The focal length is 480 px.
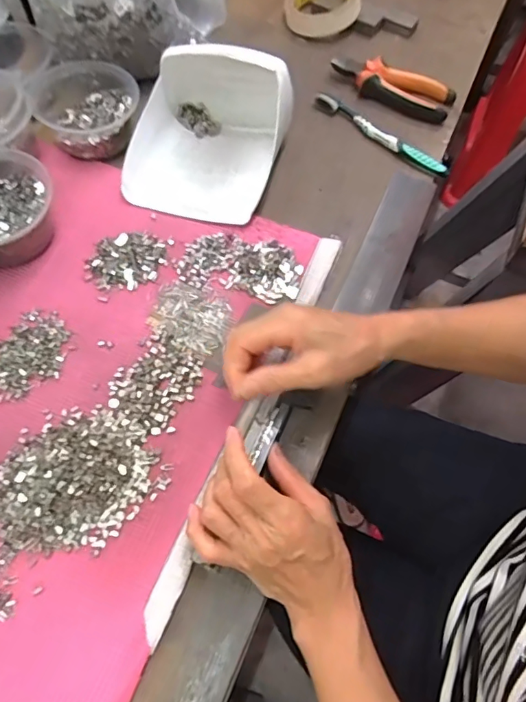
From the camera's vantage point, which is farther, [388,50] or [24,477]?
[388,50]

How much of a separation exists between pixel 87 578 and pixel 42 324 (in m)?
0.224

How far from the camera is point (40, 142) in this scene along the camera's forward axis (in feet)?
1.749

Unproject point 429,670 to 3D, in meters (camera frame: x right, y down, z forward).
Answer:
(0.168, 0.322, 0.489)

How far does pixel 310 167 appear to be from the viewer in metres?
0.549

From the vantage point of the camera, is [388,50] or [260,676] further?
[260,676]

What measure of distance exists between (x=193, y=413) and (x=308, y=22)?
54.6 centimetres

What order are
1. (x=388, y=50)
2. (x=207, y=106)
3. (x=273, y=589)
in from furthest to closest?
(x=388, y=50) > (x=207, y=106) > (x=273, y=589)

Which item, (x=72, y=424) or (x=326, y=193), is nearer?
(x=72, y=424)

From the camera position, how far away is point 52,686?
13.28 inches

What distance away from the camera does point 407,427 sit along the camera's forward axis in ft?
1.794

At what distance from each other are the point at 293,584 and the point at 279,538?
0.142 ft

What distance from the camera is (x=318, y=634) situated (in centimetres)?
34.1

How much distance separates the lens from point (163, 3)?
0.550 metres

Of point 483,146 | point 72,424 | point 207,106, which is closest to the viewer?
point 72,424

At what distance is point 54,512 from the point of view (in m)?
0.369

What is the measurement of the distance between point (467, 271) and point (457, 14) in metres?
0.567

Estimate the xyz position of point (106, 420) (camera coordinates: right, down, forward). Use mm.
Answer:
(-132, 59, 408)

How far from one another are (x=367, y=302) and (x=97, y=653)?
0.361 meters

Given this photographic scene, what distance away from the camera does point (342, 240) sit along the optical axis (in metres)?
0.501

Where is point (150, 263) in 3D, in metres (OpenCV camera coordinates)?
(-0.111, -0.086, 0.475)

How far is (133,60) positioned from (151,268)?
0.895 ft

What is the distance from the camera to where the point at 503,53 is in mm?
1717
